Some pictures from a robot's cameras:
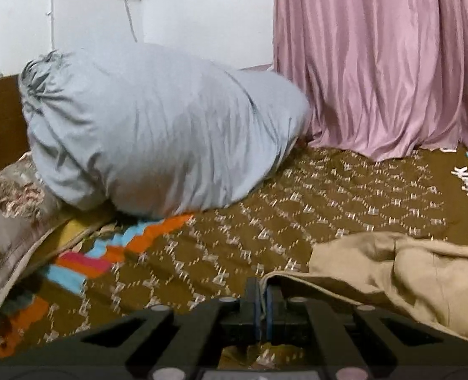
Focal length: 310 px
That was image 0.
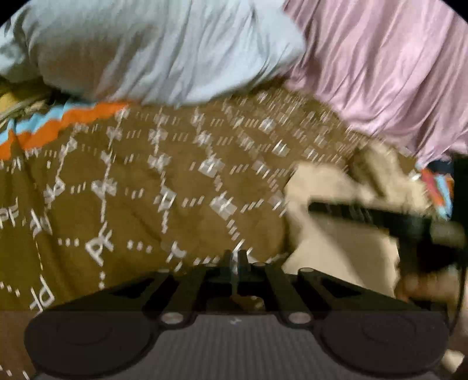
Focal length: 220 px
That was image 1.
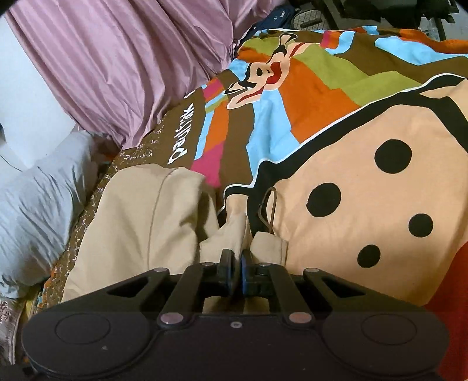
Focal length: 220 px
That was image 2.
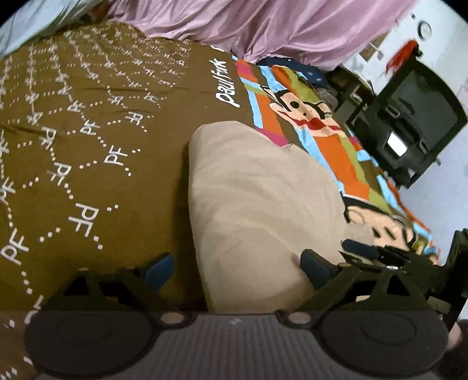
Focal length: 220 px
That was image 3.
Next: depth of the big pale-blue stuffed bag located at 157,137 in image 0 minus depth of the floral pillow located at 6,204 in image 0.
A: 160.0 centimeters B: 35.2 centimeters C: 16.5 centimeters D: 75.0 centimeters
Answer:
C
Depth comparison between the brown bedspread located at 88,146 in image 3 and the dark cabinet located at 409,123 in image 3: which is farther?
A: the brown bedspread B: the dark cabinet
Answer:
B
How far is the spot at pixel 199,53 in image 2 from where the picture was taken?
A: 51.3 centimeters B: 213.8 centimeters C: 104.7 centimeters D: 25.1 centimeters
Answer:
C
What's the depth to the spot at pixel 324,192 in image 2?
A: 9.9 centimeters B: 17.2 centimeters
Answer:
B
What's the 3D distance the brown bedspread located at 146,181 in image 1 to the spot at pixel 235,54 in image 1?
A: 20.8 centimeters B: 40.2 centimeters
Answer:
B
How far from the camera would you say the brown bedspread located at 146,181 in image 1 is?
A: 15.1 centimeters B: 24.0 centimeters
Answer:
B
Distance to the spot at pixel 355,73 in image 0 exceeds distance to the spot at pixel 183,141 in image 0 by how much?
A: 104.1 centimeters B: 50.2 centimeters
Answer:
B
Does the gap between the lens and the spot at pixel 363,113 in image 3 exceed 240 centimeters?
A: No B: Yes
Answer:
A
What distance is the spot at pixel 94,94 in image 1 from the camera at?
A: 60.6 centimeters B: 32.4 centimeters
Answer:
B
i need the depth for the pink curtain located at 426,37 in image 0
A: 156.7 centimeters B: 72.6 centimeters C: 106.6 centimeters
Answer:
C
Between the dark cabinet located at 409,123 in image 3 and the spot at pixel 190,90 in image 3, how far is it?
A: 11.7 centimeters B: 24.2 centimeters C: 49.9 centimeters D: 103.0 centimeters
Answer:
D
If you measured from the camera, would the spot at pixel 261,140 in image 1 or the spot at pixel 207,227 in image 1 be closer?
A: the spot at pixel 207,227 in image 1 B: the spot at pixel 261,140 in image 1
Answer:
A
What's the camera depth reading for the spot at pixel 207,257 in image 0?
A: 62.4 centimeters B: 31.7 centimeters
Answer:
A
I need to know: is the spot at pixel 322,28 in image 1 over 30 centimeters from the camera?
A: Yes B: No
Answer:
A
